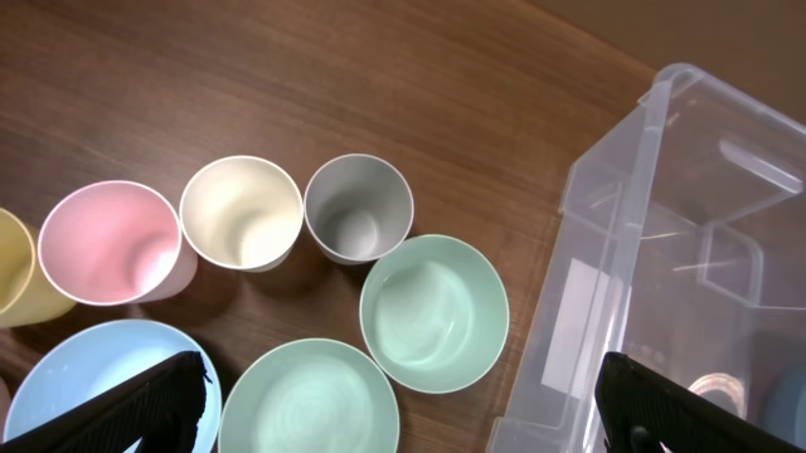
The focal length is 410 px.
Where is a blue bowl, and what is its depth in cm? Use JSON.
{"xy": [119, 347], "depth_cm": 28.9}
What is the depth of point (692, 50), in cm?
46.6
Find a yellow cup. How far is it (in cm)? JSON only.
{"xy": [34, 302], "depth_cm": 24.0}
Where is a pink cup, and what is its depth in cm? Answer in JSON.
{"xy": [119, 258], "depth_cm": 30.3}
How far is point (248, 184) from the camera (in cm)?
30.3
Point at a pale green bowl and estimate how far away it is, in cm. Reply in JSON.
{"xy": [435, 307], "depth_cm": 35.9}
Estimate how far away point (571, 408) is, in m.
0.251
